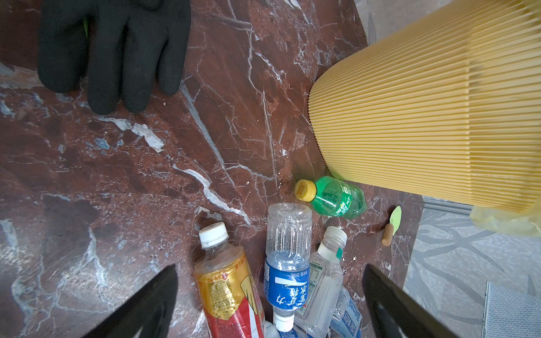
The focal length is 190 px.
[request] Is the strip of image to the left of the black glove wider than the strip to its right?
[reply] no
[request] If this image were rotated 180 degrees, which side of the black glove would the gripper be on, left or right?
[reply] left
